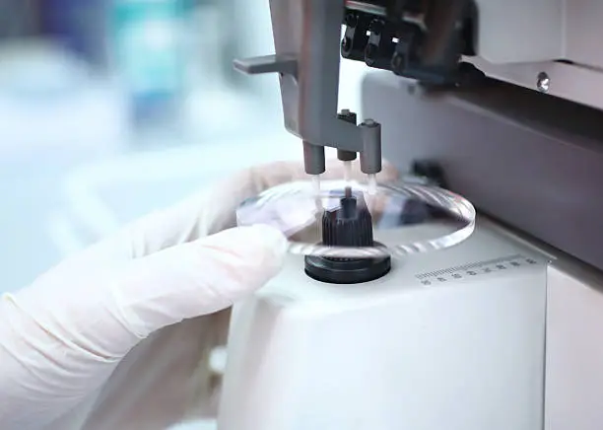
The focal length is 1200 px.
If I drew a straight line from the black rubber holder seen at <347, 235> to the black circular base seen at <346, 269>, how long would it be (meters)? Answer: I get 0.010 meters.
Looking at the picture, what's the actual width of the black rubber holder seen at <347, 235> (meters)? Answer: Maybe 0.024 meters.
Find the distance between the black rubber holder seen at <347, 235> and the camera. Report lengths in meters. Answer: Somewhere near 0.340 meters.
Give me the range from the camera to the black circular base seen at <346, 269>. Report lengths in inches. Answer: Looks like 13.3 inches.
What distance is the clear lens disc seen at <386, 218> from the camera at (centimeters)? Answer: 36.5 centimeters, roughly.
